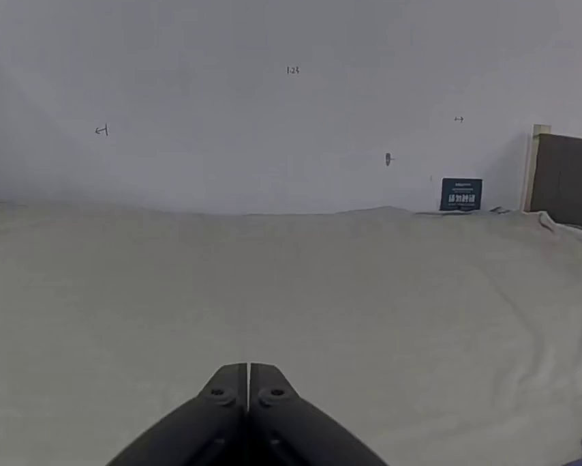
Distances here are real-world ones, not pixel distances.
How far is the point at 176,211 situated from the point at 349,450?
1.260m

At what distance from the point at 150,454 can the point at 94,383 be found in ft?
1.385

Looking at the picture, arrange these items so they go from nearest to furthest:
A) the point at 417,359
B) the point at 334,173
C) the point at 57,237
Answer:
the point at 417,359
the point at 57,237
the point at 334,173

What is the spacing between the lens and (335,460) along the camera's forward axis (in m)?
0.070

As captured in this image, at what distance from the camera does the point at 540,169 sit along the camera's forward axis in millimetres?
1219

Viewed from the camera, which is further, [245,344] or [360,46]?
[360,46]

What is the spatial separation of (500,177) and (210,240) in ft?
3.647

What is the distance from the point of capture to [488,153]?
4.325 feet

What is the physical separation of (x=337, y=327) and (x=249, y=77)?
88.6 cm

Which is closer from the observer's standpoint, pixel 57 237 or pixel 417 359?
pixel 417 359

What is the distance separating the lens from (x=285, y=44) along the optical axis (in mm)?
1141

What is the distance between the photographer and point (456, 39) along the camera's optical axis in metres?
1.188

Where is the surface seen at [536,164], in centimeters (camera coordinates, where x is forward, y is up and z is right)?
(124.2, 23.2, 91.6)

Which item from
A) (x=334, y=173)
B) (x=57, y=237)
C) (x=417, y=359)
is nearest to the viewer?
(x=417, y=359)

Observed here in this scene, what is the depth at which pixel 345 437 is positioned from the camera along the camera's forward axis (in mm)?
77

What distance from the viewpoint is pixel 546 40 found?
3.944 feet

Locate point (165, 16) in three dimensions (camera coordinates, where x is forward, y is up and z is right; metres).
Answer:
(1.068, 0.699, -0.393)

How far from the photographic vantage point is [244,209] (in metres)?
1.285

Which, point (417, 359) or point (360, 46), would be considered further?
point (360, 46)

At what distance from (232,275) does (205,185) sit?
585mm

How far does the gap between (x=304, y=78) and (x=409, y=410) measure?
104.3 centimetres

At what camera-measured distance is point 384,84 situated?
1.213 m

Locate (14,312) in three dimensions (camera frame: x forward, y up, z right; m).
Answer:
(0.514, -0.140, -0.443)
